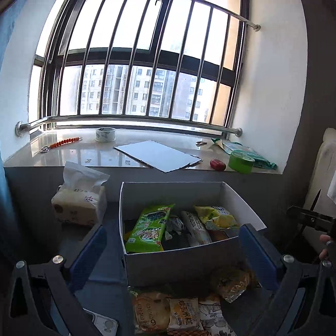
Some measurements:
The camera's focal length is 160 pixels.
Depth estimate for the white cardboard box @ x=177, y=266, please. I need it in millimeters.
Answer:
The white cardboard box @ x=177, y=266 sits about 231 millimeters away.
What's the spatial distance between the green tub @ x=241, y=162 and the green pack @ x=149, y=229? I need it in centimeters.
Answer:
It's about 41.4 centimeters.
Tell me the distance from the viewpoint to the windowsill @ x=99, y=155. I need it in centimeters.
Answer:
Looks like 50.4 centimeters.
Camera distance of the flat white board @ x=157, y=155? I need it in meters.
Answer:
Depth: 0.559 meters.
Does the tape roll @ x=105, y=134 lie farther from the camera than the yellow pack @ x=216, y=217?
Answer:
Yes
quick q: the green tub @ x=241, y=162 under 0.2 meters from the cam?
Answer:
No
